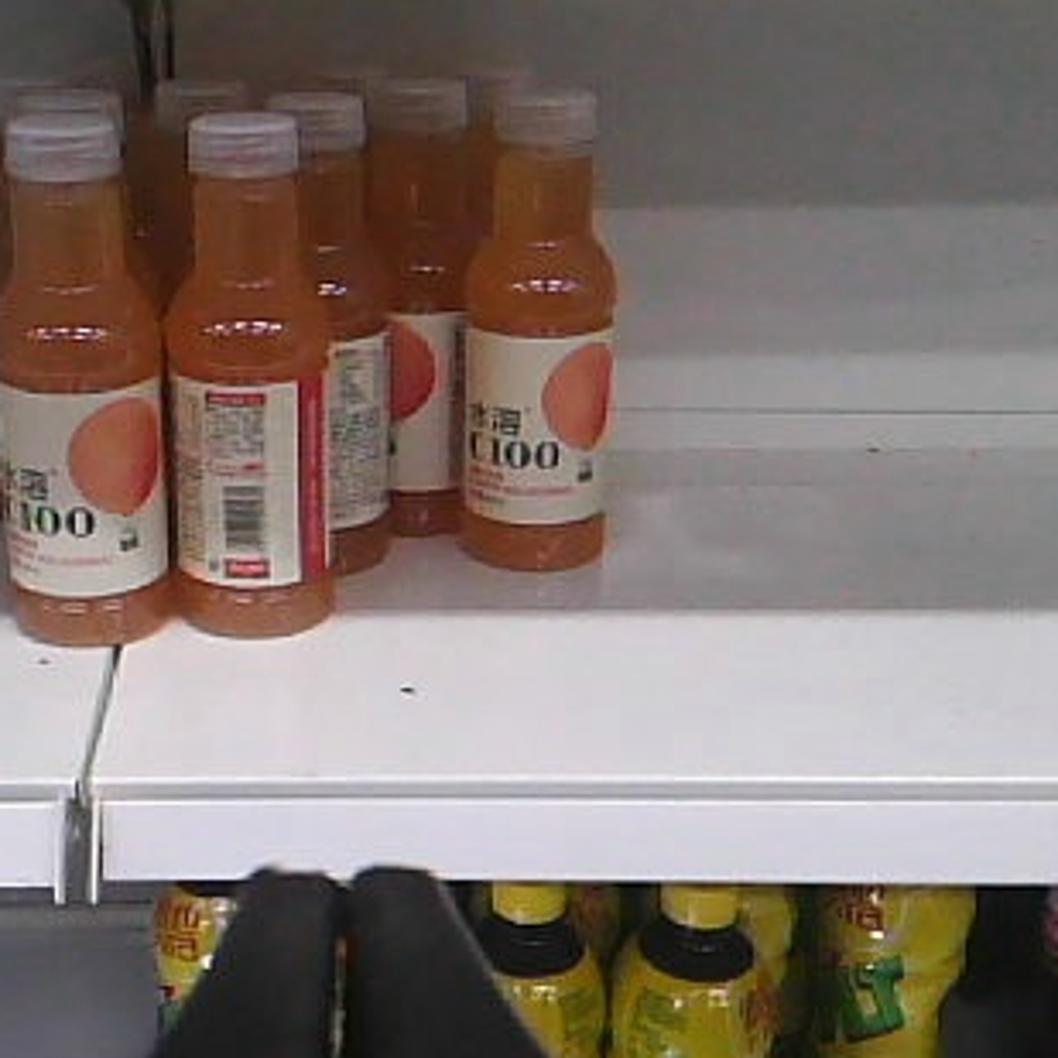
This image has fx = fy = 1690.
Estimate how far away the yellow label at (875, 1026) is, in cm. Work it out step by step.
Actual size ≈ 5.6 cm
Edge pixels: (811, 1020), (937, 1033)
Apparent size = √((937 − 811)² + (1033 − 1020)²) = 127 px
Distance = focal length × actual size / apparent size = 1690 × 5.6 / 127 = 74.5 cm
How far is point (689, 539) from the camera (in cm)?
76.3
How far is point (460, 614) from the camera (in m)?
0.689
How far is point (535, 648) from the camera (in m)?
0.660
